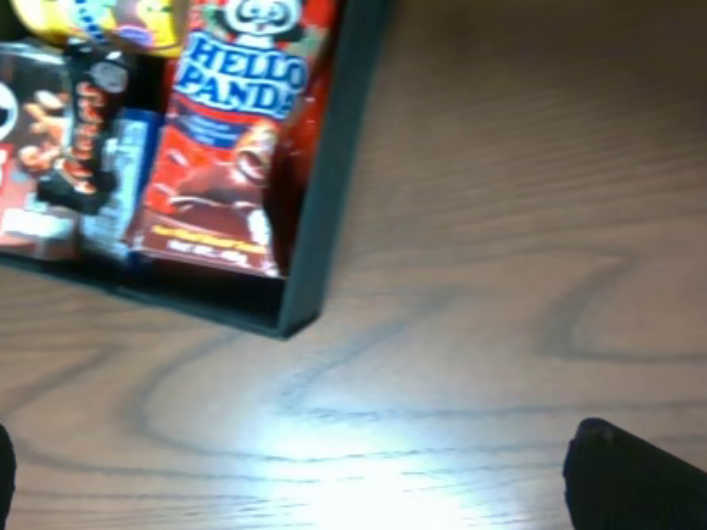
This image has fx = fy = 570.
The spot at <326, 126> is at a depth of 22.9 centimetres.
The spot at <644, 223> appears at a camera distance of 29.6 centimetres.
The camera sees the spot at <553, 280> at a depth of 30.1 centimetres.
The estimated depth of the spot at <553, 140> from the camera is 30.0 centimetres.
